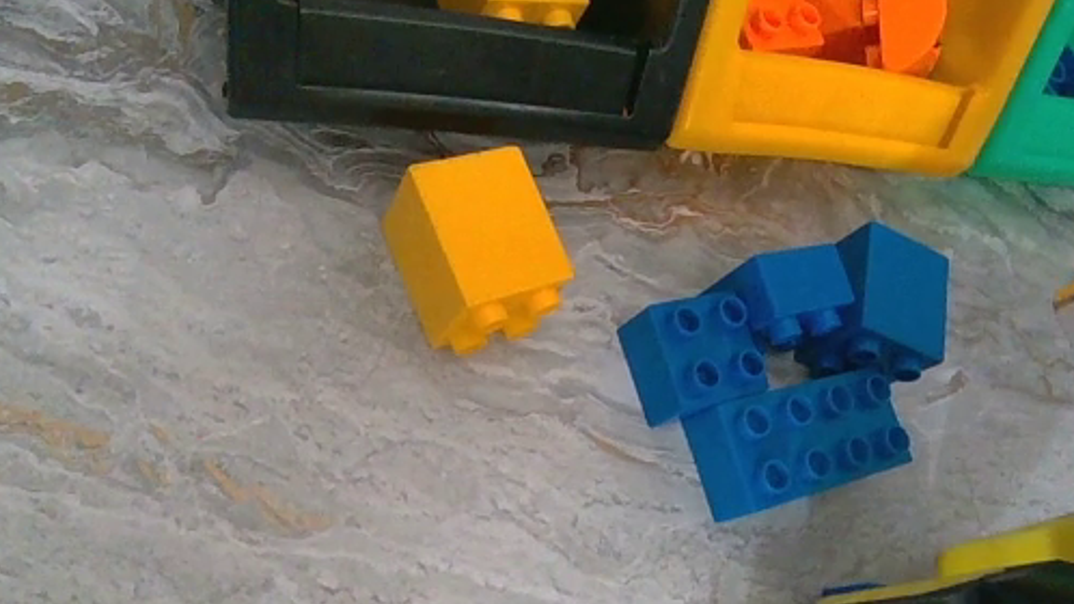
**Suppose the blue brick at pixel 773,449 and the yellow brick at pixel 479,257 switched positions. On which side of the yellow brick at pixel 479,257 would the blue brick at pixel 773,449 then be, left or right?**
left

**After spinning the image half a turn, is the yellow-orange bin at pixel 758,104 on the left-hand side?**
yes

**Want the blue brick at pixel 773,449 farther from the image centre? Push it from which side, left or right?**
left

